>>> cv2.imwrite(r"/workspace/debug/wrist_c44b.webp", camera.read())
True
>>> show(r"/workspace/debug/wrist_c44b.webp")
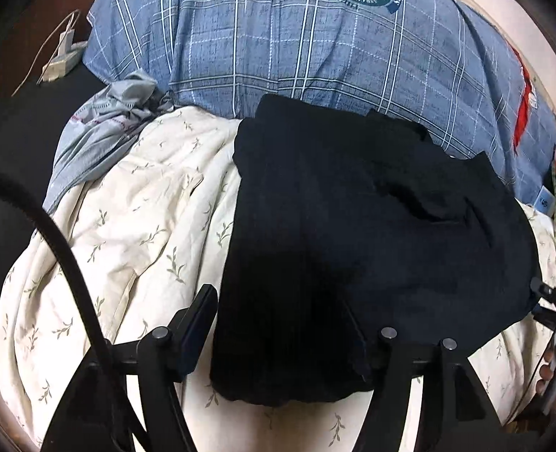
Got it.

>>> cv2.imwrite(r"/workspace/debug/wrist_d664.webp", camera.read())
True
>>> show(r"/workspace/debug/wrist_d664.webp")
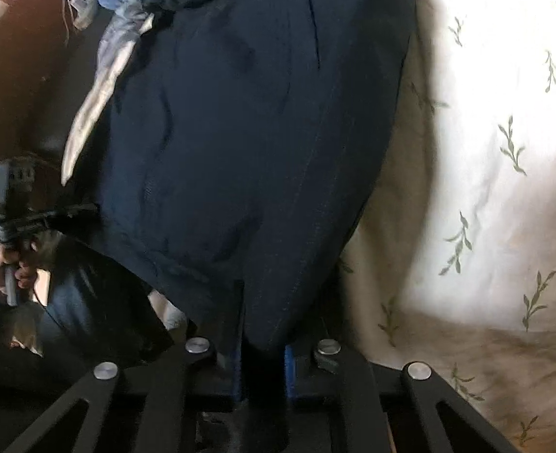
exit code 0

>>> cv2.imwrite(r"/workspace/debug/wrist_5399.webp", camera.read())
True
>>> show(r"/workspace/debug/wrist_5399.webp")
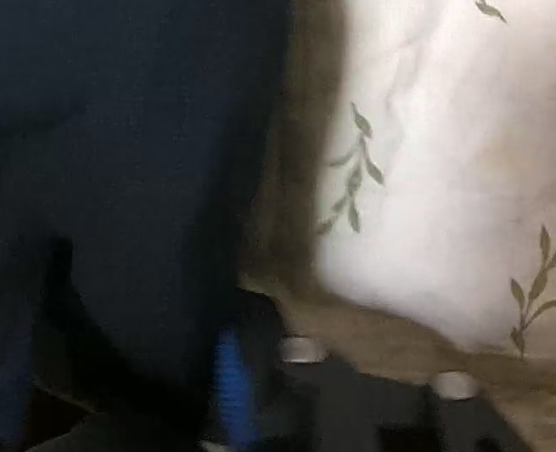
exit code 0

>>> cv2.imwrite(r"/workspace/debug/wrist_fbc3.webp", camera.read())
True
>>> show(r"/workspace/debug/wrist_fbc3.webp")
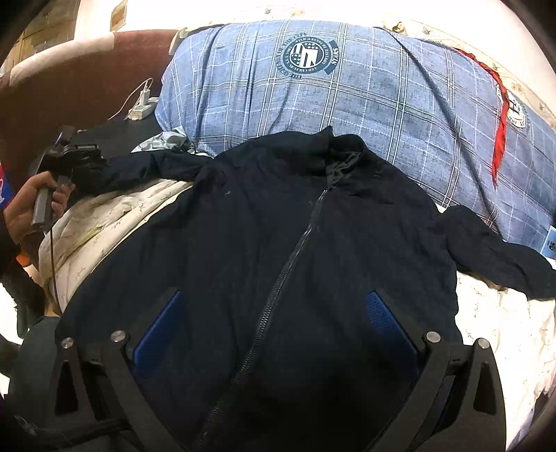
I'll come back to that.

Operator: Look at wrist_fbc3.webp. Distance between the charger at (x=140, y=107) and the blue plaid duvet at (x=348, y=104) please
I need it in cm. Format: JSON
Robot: {"answer_cm": 64.2}
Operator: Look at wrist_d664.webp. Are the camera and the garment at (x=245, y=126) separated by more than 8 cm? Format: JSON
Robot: {"answer": true}
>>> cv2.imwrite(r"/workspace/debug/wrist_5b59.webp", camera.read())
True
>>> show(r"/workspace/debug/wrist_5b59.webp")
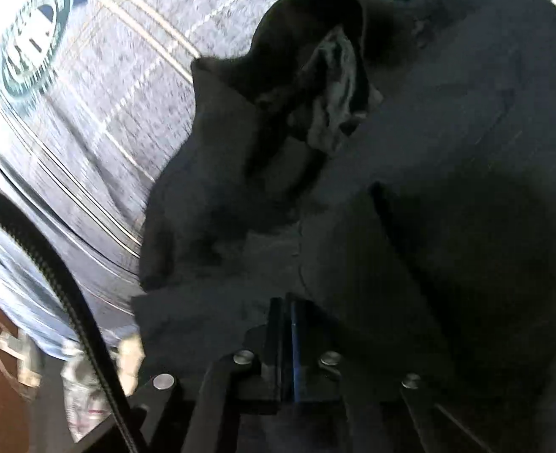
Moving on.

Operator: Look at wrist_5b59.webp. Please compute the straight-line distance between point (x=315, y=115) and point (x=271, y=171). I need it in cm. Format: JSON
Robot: {"answer_cm": 5.3}
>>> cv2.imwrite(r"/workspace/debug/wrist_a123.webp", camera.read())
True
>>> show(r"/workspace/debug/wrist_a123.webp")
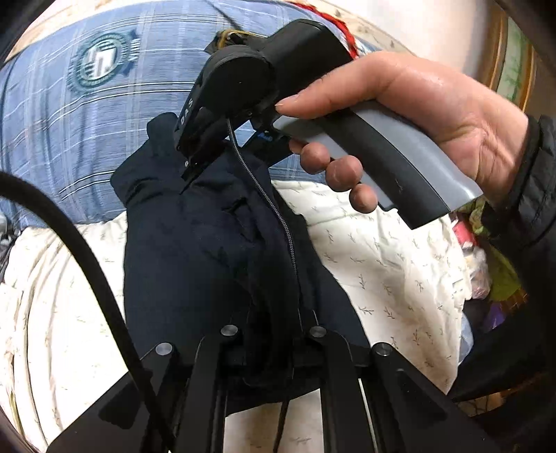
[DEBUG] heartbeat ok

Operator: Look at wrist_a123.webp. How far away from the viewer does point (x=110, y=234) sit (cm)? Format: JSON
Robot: {"answer_cm": 29.8}
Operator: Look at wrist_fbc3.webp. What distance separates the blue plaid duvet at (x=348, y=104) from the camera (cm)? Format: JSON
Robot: {"answer_cm": 38.8}
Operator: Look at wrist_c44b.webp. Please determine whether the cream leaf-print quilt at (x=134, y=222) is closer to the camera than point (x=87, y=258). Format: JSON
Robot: {"answer": false}
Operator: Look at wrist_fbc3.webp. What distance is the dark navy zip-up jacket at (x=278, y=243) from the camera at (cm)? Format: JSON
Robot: {"answer_cm": 27.1}
